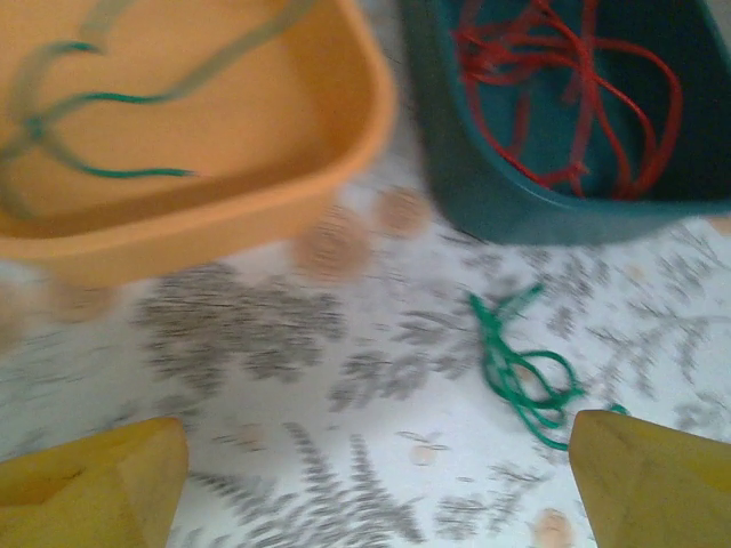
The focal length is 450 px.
**Say the teal tray @ x=486, y=199 is blown rightward. Does it drift toward the middle or the edge of the image?**
The edge

**For someone behind the camera facing the same way, is the teal tray @ x=486, y=199 on their left-hand side?**
No

